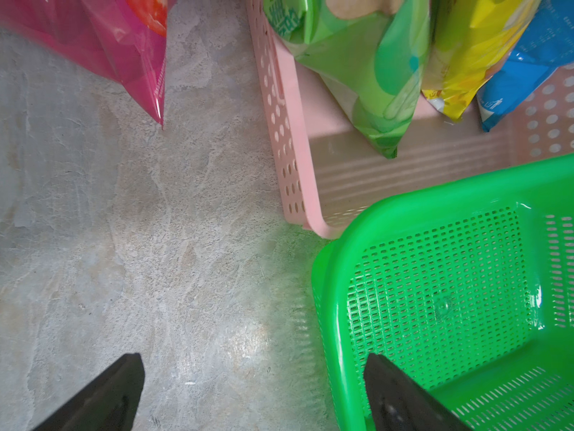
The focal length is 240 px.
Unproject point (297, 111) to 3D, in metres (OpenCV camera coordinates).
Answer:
(0.005, -0.058, 0.149)

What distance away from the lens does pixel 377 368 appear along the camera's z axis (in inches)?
3.40

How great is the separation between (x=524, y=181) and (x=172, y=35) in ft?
0.936

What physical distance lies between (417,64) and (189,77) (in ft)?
0.563

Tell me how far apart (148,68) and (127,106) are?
0.277 feet

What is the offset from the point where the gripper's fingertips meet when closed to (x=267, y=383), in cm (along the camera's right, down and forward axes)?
(-0.8, 9.7, 13.2)

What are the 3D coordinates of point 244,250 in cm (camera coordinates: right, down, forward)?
(-4.1, 3.1, 21.9)

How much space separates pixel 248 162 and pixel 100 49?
0.410 ft

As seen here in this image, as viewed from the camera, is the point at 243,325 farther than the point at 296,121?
Yes

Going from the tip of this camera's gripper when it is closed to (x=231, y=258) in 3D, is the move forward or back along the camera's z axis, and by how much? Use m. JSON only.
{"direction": "forward", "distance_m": 0.122}

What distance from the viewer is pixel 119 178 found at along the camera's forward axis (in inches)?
7.19

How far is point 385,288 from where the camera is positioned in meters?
0.265

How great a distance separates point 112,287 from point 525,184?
0.313 metres

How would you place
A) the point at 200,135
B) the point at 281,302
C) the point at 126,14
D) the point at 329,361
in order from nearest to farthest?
1. the point at 126,14
2. the point at 329,361
3. the point at 200,135
4. the point at 281,302

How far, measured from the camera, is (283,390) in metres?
0.230

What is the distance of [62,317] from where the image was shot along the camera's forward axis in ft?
0.545

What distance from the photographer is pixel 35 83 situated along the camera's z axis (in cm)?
16.3

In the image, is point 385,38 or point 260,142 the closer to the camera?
point 385,38

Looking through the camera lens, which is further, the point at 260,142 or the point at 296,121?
the point at 260,142

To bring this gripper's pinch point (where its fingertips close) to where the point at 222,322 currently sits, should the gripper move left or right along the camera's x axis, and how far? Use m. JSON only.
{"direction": "left", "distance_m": 0.047}

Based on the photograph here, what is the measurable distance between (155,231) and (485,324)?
380mm

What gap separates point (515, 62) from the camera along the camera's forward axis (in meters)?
0.252

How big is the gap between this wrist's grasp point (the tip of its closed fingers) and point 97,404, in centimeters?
5.3

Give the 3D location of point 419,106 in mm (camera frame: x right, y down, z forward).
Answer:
(143, -112, 291)

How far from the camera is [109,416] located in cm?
6.5

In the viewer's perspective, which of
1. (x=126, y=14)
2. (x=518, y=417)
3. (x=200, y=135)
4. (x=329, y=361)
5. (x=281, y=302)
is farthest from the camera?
(x=518, y=417)

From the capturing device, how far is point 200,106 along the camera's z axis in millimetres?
206
